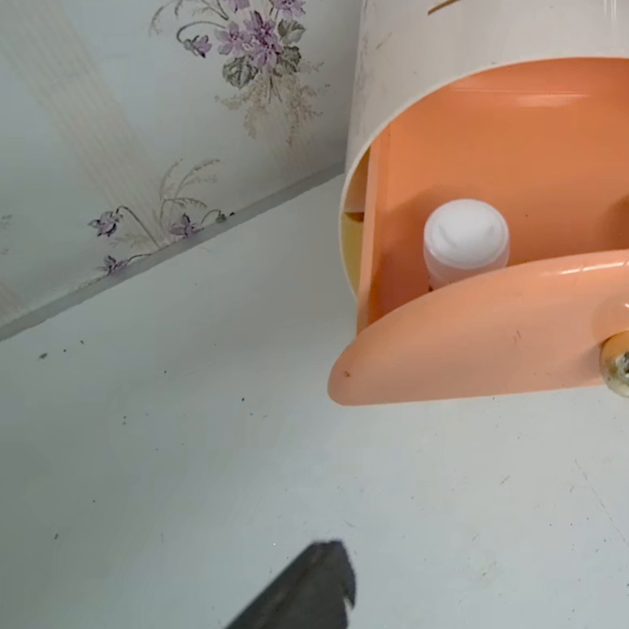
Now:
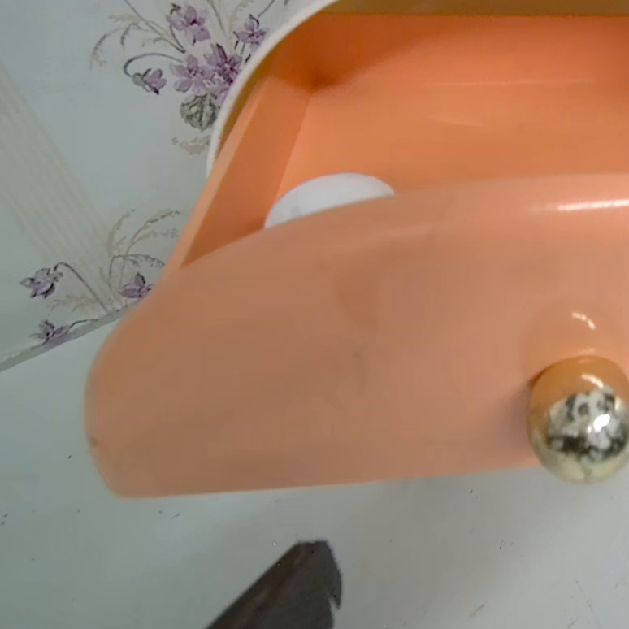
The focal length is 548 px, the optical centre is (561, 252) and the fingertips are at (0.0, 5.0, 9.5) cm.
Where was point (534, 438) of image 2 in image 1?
[605, 374]
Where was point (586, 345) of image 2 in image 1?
out of view
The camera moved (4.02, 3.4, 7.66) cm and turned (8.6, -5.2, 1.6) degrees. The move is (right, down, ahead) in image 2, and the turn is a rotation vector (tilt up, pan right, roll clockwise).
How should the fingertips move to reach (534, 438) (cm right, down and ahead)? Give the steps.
Match in image 1: (605, 374)
Lens distortion: small
Without the rotation = (605, 374) rotated by (-8.6, 5.2, -1.6) degrees = (664, 464)
Parallax in x = 664 - 534 = 130 px
Pixels from centre = 664 - 561 = 103 px
Depth = (focal length · move right - pixels from centre · move ahead) / parallax = (548 · 4.02 - 103 · 7.66) / 130 = (2202.96 - 788.98) / 130 = 1413.98 / 130 = 10.9 cm
Right of the camera ≈ -0.5 cm
Down from the camera ≈ 3.4 cm
Offset = (right, down, depth) - fingertips = (-0.5, 3.4, 10.9) - (0.0, 5.0, 9.5) = (-0.5, -1.6, 1.4) cm
Between the fingers? no
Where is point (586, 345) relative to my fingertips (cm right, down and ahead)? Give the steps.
Match in image 1: out of view, so can't triangulate
Estimated depth ≈ 10.5 cm
Right of the camera = (x - centre x) · depth / focal length = (586 - 561) · 10.5 / 548 = 0.5 cm
Down from the camera = (y - centre y) · depth / focal length = (345 - 252) · 10.5 / 548 = 1.8 cm
Offset = (right, down, depth) - fingertips = (0.5, 1.8, 10.5) - (0.0, 5.0, 9.5) = (0.5, -3.2, 1.0) cm
Between the fingers? no
